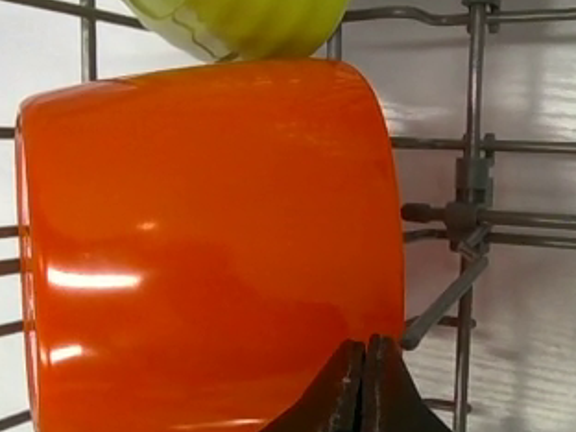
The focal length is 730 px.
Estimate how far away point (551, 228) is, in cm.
24.1
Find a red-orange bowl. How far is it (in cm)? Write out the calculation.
Pixel: (209, 274)
Opposite edges: (20, 276), (403, 249)
Size in the image = √((403 - 20)² + (276 - 249)²) = 384 px
Real size ≈ 8.2 cm
Distance = focal length × real size / size in the image = 730 × 8.2 / 384 = 15.6 cm
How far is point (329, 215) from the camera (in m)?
0.160
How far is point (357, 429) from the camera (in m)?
0.099
